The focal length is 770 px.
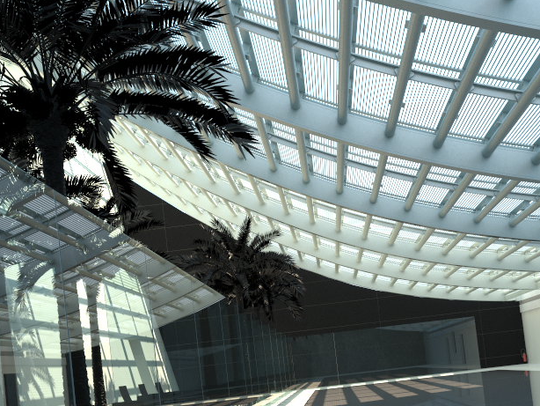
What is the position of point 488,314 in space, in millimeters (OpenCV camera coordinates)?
(11201, 5658, 38474)

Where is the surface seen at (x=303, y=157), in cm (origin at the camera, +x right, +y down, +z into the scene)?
(82, -106, 1883)

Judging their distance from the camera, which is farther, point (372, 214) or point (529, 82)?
point (372, 214)

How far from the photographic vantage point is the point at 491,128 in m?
14.5

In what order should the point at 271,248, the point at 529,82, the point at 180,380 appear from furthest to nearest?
the point at 271,248, the point at 529,82, the point at 180,380

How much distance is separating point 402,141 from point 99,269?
9289 millimetres

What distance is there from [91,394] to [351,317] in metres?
33.6

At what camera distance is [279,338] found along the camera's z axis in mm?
29749

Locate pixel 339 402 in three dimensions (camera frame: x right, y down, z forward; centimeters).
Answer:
(196, 565, 2122)

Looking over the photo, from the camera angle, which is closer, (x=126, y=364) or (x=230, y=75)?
(x=126, y=364)

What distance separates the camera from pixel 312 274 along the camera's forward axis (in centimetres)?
3964

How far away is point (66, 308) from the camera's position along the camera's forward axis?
596 centimetres

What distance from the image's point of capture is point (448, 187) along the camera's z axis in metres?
18.1

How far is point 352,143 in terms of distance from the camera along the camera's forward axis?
15288 millimetres

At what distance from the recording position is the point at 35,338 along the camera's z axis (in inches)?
206

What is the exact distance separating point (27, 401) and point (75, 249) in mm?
1737

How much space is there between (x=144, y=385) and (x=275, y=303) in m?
31.7

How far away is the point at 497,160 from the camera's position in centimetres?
1493

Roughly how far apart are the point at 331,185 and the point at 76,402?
15937 millimetres

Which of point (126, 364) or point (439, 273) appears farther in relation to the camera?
point (439, 273)

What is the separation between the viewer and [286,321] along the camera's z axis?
1545 inches

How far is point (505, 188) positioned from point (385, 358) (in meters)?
21.6

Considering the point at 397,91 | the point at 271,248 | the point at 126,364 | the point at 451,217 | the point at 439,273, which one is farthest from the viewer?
the point at 271,248
